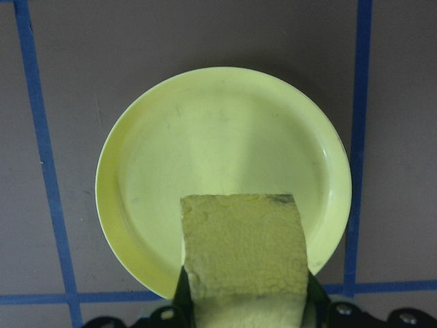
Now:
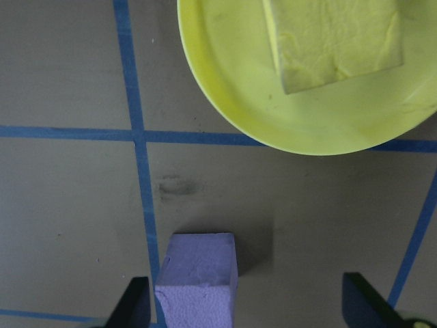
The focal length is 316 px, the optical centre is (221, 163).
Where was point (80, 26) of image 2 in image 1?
[18, 212]
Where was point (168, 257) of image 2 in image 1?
out of view
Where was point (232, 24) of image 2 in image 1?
[147, 205]
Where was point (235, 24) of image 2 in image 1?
[150, 205]
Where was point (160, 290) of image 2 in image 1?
out of view
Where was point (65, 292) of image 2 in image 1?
out of view
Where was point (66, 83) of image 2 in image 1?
[5, 257]
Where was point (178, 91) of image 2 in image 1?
[106, 258]
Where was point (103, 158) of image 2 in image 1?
[39, 320]
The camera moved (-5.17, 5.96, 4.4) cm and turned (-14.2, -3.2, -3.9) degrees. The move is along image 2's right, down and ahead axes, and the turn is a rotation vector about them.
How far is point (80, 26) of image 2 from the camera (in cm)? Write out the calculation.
Same point in image 1: (18, 212)
Lens distortion: small
Without the rotation = (18, 212) rotated by (14.2, 3.2, 3.9) degrees = (42, 120)
Parallax in y = 120 - 26 = 94 px
Pixels from centre = 120 - 163 = -43 px
Depth = (focal length * move down - pixels from centre * move ahead) / parallax = (316 * 5.96 - (-43) * 4.4) / 94 = (1883.36 - (-189.2)) / 94 = 2072.56 / 94 = 22.0 cm
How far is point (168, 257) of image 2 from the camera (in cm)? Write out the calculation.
Same point in image 1: out of view, so can't triangulate
Depth by eye ~ 27.1 cm
